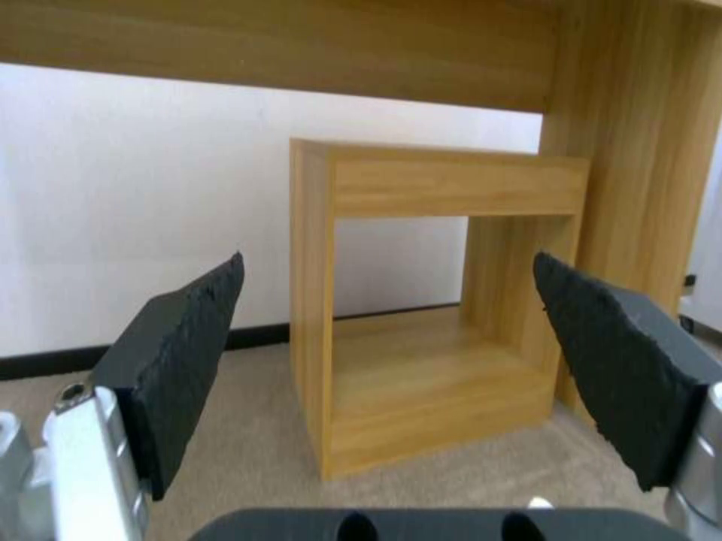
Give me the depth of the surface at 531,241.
88.4 cm
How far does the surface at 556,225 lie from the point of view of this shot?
81.2 cm
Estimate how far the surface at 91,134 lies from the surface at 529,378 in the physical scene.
113.3 cm
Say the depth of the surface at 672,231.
67.2 cm
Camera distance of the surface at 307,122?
103.1 cm
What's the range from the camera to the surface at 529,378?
84.9 cm
